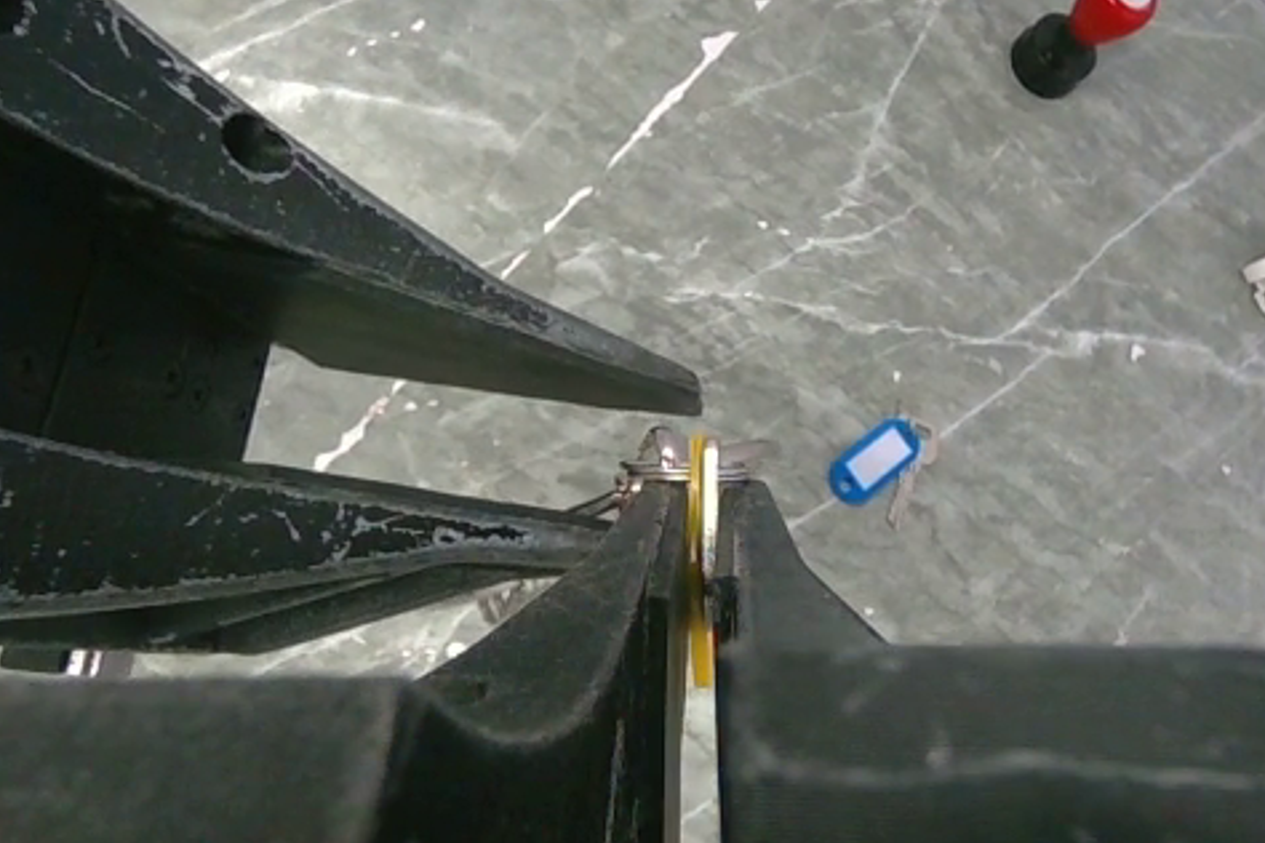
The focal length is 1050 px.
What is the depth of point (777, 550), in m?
0.115
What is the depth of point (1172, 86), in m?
0.594
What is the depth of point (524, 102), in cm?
45.9
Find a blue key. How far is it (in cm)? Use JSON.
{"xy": [879, 457], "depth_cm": 46.8}
